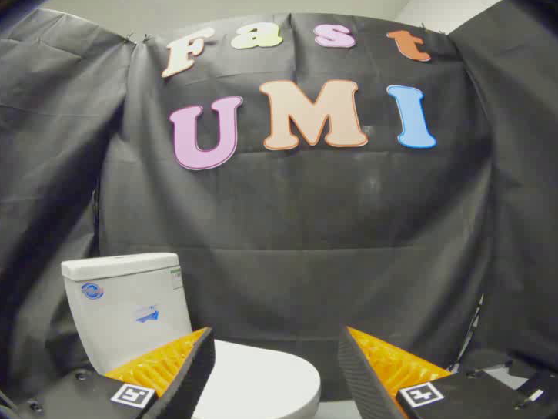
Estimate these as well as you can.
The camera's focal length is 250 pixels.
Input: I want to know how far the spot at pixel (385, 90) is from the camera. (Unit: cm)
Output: That's 76.9 cm.
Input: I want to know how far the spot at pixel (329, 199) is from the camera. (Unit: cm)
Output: That's 79.7 cm.
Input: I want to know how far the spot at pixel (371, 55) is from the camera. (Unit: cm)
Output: That's 77.8 cm.
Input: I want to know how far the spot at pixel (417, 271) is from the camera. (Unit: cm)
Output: That's 74.7 cm.
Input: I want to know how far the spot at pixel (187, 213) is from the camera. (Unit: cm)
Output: That's 86.4 cm.
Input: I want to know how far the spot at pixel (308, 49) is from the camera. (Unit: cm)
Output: That's 80.7 cm.
